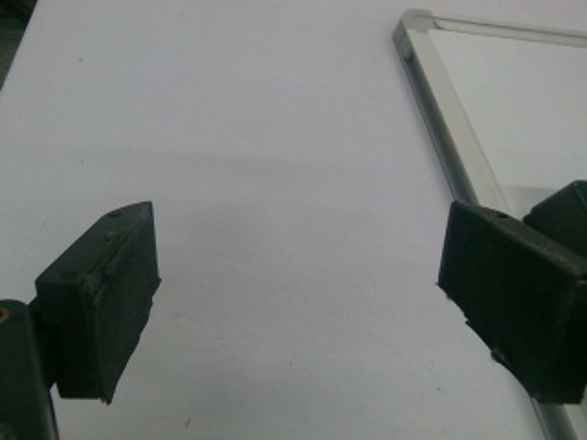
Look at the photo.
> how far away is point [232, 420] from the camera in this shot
about 13.0 cm
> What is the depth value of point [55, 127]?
about 17.4 cm
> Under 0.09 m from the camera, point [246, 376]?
no
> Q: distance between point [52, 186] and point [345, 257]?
about 12.8 cm
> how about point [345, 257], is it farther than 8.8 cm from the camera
yes
